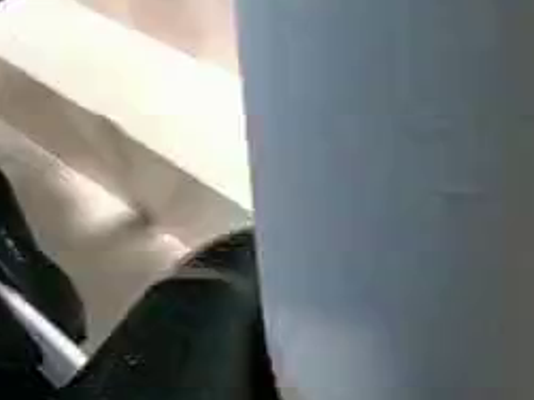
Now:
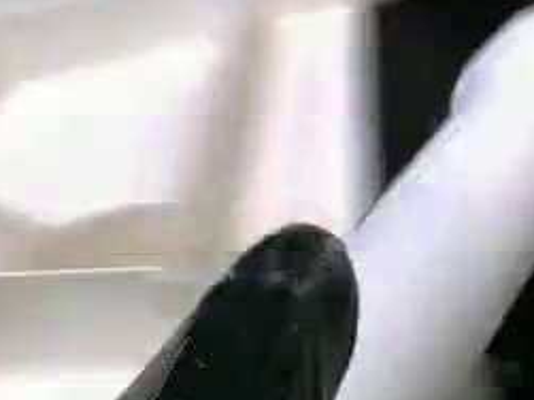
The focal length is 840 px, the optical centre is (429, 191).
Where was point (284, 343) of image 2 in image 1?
on the gripper
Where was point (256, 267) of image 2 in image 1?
on the gripper
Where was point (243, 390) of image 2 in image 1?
on the gripper
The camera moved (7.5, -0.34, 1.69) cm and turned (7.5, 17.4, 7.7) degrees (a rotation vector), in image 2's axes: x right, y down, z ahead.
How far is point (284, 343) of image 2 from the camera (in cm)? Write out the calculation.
Match in image 1: it moves with the camera, so can't triangulate
Depth by eye ≈ 7.8 cm
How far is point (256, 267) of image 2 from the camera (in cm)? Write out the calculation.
Match in image 1: it moves with the camera, so can't triangulate
Depth by eye ≈ 8.9 cm
